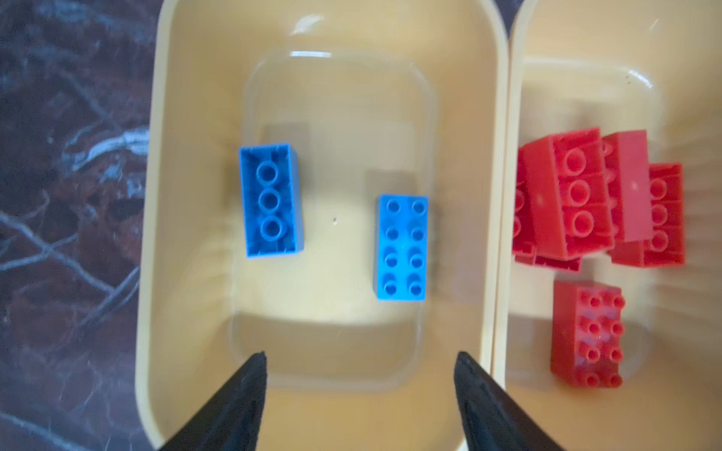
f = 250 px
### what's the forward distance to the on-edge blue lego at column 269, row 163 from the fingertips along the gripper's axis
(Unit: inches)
About 3.8 inches, forward only.

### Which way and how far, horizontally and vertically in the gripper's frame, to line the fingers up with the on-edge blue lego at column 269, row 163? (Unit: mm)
Move 54 millimeters left and 49 millimeters up.

